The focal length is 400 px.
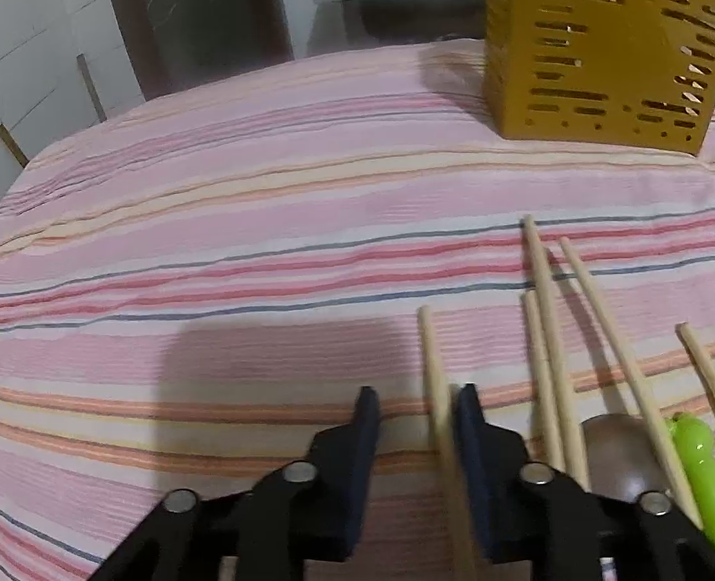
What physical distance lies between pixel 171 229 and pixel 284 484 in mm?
170

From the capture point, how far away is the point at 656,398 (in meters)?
0.103

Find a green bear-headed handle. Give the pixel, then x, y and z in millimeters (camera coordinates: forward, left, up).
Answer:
(713, 485), at (73, -106, -60)

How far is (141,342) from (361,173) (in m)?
0.135

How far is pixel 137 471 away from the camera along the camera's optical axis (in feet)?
0.393

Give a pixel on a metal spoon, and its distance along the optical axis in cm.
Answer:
(617,458), 9.6 cm

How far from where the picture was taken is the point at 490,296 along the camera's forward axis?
142 mm

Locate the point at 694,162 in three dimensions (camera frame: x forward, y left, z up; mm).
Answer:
(176, -210, 86)

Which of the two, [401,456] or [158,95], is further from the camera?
[158,95]

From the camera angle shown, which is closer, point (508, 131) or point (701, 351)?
point (701, 351)

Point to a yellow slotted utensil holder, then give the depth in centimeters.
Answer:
[603, 38], 15.1 centimeters

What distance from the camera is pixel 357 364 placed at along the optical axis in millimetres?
135

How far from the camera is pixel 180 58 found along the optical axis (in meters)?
1.288

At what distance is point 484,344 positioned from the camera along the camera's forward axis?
131 millimetres

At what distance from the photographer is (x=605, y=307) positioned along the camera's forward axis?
125 mm

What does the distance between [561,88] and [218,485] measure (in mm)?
247

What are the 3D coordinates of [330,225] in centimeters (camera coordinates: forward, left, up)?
(18.0, 1.3, 3.0)

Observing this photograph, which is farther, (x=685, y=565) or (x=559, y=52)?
(x=559, y=52)

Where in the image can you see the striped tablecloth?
(224, 226)

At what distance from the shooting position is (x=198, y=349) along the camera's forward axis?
14.9 centimetres

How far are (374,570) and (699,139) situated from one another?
0.301 m
